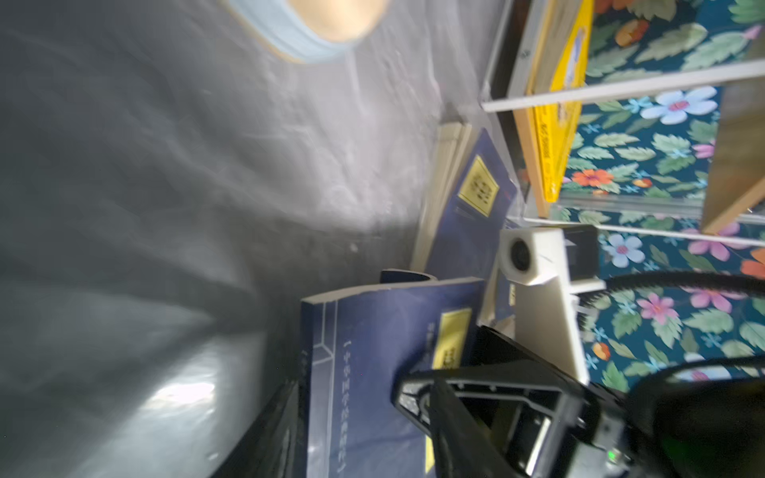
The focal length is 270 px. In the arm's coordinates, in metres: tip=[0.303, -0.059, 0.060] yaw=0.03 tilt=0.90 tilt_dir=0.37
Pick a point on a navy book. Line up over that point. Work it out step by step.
Navy book: at (378, 329)
Going straight down, the gripper lands at: (335, 377)
Gap right in the image ≈ 0.023 m
Gap up in the image ≈ 0.009 m
Image right, in the arm's axes = (cos(yaw), sin(yaw)) = (cos(0.03), sin(0.03)) = (1.000, 0.030)
Image up, in the arm's axes = (-sin(yaw), cos(yaw)) = (-0.030, 1.000)
Move = gap right × image right + gap up × image up = 0.023 × (1.000, 0.030) + 0.009 × (-0.030, 1.000) = (0.023, 0.010) m
New position = tip + move = (0.303, -0.059) + (0.023, 0.010) = (0.326, -0.049) m
Distance to move = √(0.023² + 0.010²) = 0.025 m
Lined up before the move (within 0.02 m)? 0.025 ≥ 0.02, so no
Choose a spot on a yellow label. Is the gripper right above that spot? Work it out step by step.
Yellow label: at (479, 190)
Going straight down, the gripper lands at: (335, 377)
Gap right in the image ≈ 0.172 m
Gap up in the image ≈ 0.064 m
Image right, in the arm's axes = (cos(yaw), sin(yaw)) = (cos(0.03), sin(0.03)) = (1.000, 0.030)
Image up, in the arm's axes = (-sin(yaw), cos(yaw)) = (-0.030, 1.000)
Move = gap right × image right + gap up × image up = 0.172 × (1.000, 0.030) + 0.064 × (-0.030, 1.000) = (0.170, 0.069) m
New position = tip + move = (0.303, -0.059) + (0.170, 0.069) = (0.473, 0.010) m
Distance to move = √(0.170² + 0.069²) = 0.183 m
Lined up (within 0.02 m)? 0.183 ≥ 0.02, so no
